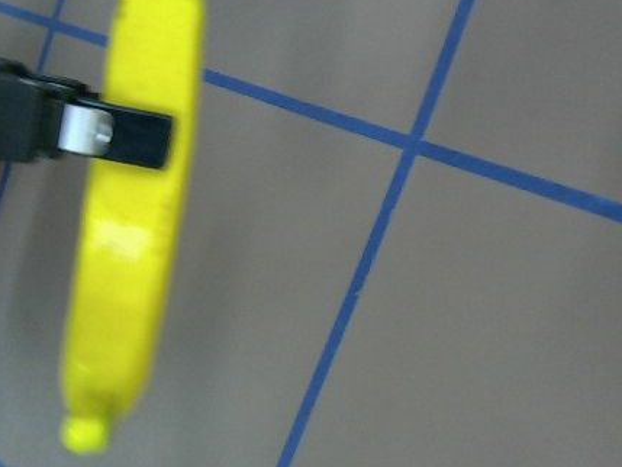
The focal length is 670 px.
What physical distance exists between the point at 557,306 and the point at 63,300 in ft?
1.399

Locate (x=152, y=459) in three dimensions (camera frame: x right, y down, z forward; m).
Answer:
(-0.127, 0.181, 0.532)

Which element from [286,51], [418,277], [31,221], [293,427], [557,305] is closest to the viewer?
[557,305]

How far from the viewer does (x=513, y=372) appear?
15.48 inches

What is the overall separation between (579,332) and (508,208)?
0.276 feet

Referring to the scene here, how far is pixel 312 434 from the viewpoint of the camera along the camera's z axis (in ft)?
1.506

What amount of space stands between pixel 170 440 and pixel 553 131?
36.2 cm

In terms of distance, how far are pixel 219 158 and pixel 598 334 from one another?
0.989 ft

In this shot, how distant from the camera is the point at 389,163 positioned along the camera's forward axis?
1.473 ft

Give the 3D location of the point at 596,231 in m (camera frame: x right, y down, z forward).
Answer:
(0.162, -0.001, 0.377)

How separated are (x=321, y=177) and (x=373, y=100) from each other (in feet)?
0.210

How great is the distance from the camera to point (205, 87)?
1.772 feet

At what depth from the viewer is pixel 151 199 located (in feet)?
0.888

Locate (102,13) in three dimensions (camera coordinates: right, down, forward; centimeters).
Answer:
(-18.7, -19.7, 61.1)

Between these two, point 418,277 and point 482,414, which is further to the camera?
point 418,277

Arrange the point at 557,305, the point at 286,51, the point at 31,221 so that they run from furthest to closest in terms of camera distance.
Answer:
1. the point at 31,221
2. the point at 286,51
3. the point at 557,305

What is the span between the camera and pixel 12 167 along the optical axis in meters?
0.660

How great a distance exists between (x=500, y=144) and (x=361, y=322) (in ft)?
0.480

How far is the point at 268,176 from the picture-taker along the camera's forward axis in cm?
50.0

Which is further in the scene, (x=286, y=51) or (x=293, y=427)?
(x=286, y=51)

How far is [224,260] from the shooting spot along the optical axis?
20.24 inches

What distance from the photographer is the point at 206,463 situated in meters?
0.504

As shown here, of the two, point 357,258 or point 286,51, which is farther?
point 286,51
